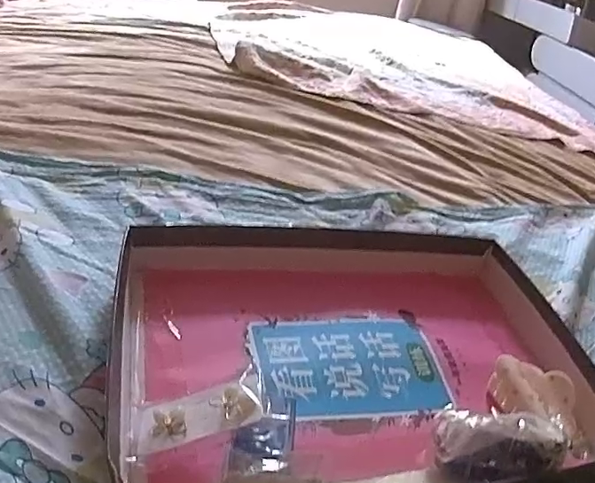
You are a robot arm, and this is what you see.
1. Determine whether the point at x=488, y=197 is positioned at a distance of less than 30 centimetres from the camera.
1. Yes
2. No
2
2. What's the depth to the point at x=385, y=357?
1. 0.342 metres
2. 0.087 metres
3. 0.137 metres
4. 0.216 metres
1
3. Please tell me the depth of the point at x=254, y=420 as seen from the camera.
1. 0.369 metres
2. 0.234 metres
2
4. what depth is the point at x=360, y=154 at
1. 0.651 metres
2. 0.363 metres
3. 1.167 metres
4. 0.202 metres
1
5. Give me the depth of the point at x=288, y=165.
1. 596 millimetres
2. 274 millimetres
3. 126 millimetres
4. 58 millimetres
1
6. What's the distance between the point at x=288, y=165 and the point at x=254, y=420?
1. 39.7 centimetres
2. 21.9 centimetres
1
